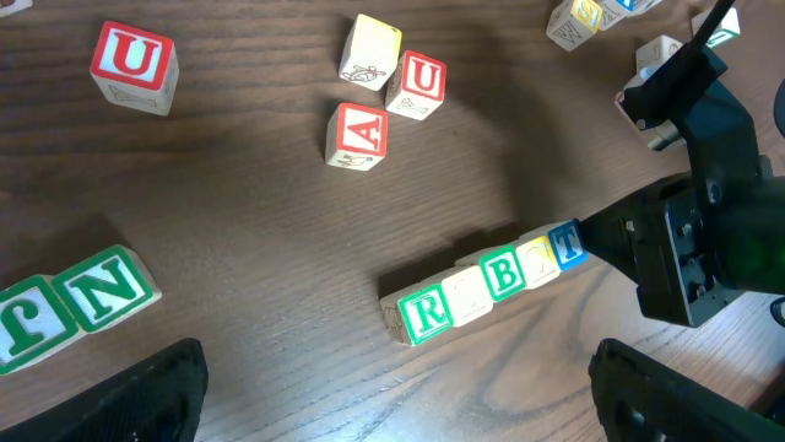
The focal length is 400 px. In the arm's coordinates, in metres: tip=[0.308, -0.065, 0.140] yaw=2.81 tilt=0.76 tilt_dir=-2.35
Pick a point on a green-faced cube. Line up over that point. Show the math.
Green-faced cube: at (107, 287)
Where the gripper would land: (293, 330)
Gap right in the image ~ -0.086 m
Gap up in the image ~ 0.019 m
Image right, in the arm's axes = (cos(yaw), sin(yaw)) = (cos(2.81), sin(2.81)) = (-0.946, 0.326)
Image up, in the arm's axes = (-sin(yaw), cos(yaw)) = (-0.326, -0.946)
Move = gap right * image right + gap up * image up = -0.086 * (-0.946, 0.326) + 0.019 * (-0.326, -0.946) = (0.075, -0.046) m
New position = tip + move = (0.308, -0.065) + (0.075, -0.046) = (0.383, -0.111) m
Length of the move = sqrt(0.075**2 + (-0.046)**2) = 0.088 m
Lined up before moving (within 0.02 m)? 0.088 >= 0.02, so no
